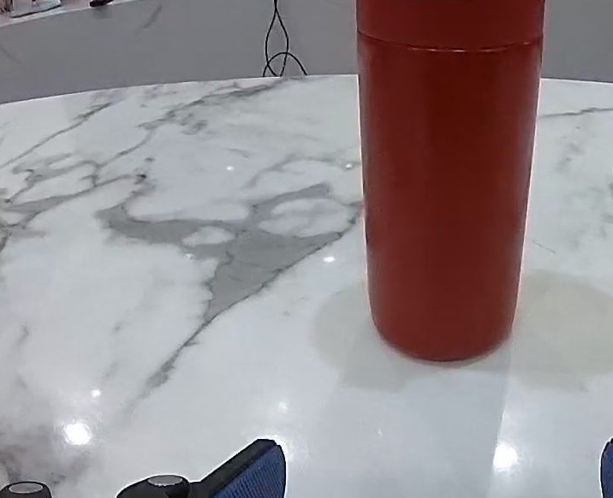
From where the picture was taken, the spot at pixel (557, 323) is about 27 centimetres away.
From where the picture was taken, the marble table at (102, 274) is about 34 centimetres away.
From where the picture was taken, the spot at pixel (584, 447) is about 21 centimetres away.
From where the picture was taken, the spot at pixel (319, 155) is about 43 centimetres away.
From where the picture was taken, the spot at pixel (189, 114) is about 52 centimetres away.
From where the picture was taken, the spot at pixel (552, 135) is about 43 centimetres away.
